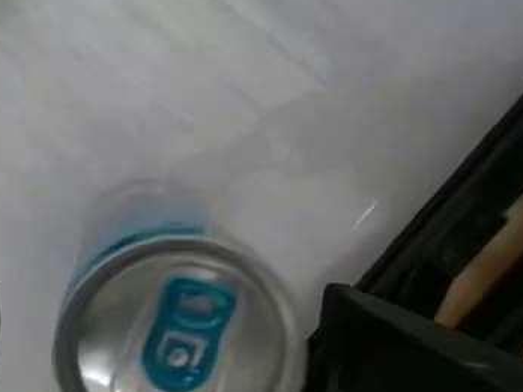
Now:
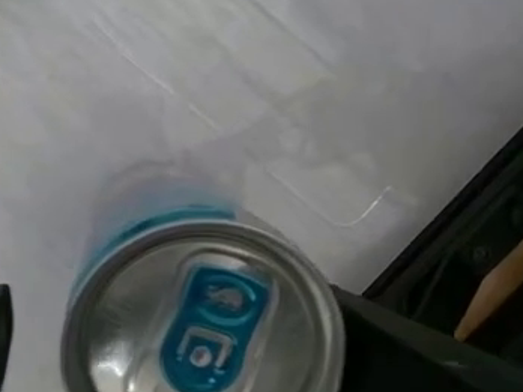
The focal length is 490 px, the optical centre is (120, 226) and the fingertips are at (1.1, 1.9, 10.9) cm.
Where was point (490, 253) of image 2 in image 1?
[457, 256]
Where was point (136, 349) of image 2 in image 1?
[120, 353]
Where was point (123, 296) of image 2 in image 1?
[108, 306]
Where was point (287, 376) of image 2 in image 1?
[256, 373]
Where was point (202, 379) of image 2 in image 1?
[180, 377]
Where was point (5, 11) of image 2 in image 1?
out of view
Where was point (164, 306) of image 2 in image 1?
[145, 314]
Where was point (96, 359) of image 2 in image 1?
[86, 364]
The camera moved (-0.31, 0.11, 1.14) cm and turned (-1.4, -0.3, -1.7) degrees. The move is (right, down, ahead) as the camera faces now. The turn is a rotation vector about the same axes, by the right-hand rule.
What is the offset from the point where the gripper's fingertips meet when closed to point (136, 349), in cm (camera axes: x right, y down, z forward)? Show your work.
Match in image 1: (120, 353)
Lens distortion: small
Without the rotation = (120, 353) rotated by (1.4, 0.3, 1.7) degrees = (119, 340)
Shift in x = 119 - 136 = -17 px
Pixels from centre = 119 - 120 = -1 px
Depth = (focal length · move right - pixels from centre · move ahead) / shift = (490 · (-0.31) - (-1) · 1.14) / (-17) = (-151.9 - (-1.14)) / (-17) = -150.76 / (-17) = 8.9 cm
Right of the camera = (x - centre x) · depth / focal length = (136 - 120) · 8.9 / 490 = 0.3 cm
Down from the camera = (y - centre y) · depth / focal length = (349 - 226) · 8.9 / 490 = 2.2 cm
From the fingertips = (right, down, depth) - fingertips = (0.3, 2.2, 8.9) - (1.1, 1.9, 10.9) = (-0.8, 0.3, -2.0) cm
Between the fingers? yes
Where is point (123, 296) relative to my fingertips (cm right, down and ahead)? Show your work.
Match in image 1: (108, 306)
Lens distortion: small
Without the rotation = (108, 306) rotated by (1.4, 0.3, 1.7) degrees = (108, 293)
Shift in x = 108 - 123 = -15 px
Pixels from centre = 108 - 120 = -12 px
Depth = (focal length · move right - pixels from centre · move ahead) / shift = (490 · (-0.31) - (-12) · 1.14) / (-15) = (-151.9 - (-13.68)) / (-15) = -138.22 / (-15) = 9.2 cm
Right of the camera = (x - centre x) · depth / focal length = (123 - 120) · 9.2 / 490 = 0.1 cm
Down from the camera = (y - centre y) · depth / focal length = (296 - 226) · 9.2 / 490 = 1.3 cm
From the fingertips = (right, down, depth) - fingertips = (0.1, 1.3, 9.2) - (1.1, 1.9, 10.9) = (-1.0, -0.6, -1.7) cm
Between the fingers? maybe
